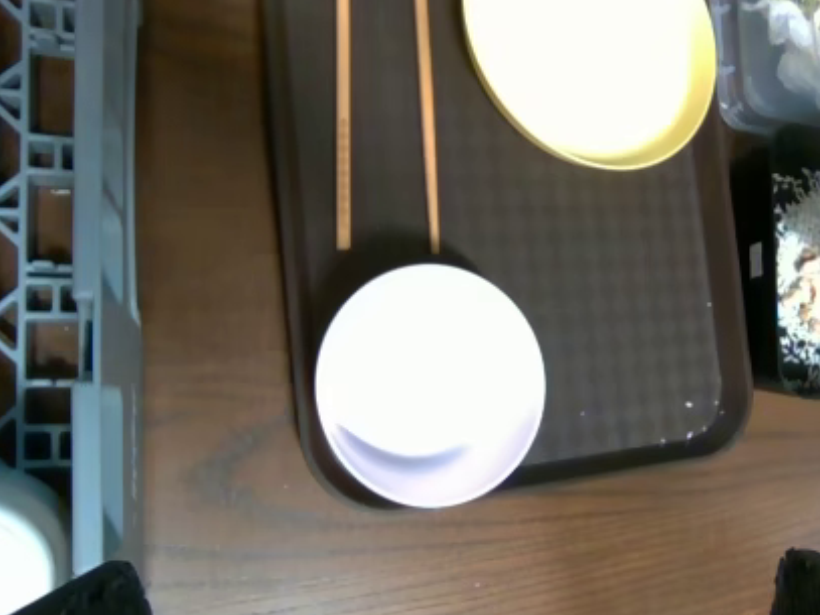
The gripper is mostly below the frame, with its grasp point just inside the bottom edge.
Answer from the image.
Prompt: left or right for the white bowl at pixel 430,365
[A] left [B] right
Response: [A]

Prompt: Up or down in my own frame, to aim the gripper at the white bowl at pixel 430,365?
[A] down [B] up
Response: [A]

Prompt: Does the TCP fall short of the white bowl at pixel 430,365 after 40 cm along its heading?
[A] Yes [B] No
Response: [B]

